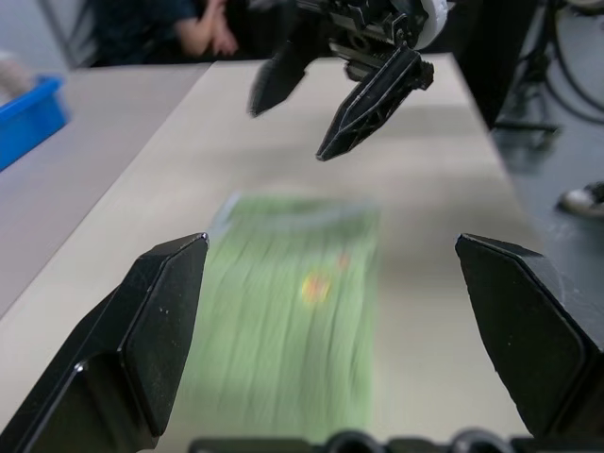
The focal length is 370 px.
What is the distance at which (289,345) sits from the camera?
0.223 meters

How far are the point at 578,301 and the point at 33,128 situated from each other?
0.558 meters

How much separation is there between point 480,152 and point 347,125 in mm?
236

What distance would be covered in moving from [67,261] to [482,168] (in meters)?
0.371

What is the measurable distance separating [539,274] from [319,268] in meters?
0.198

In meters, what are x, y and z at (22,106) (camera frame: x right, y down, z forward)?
(-0.327, -0.143, 0.434)

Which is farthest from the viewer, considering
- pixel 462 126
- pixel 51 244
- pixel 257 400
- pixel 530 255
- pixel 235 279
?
pixel 462 126

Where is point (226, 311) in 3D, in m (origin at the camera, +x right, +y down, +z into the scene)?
(-0.048, 0.055, 0.243)

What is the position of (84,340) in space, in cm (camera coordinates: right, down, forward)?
(-3.5, 1.8, 6.0)

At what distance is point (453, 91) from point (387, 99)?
1.088ft

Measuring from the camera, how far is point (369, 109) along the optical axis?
0.631 ft

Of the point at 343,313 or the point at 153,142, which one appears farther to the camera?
the point at 153,142

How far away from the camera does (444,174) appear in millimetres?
342

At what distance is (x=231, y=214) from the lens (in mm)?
317

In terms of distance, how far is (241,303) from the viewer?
0.247m

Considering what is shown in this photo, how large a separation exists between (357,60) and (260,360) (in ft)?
0.656

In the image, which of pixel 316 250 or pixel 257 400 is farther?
pixel 316 250

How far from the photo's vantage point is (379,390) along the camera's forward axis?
0.661ft

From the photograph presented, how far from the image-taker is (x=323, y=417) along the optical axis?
0.193m

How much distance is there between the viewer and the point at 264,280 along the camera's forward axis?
26.0 centimetres

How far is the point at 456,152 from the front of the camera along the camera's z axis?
0.369m

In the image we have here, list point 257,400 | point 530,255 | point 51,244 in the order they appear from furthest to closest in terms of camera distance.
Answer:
point 51,244, point 257,400, point 530,255

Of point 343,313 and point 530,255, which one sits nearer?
point 530,255
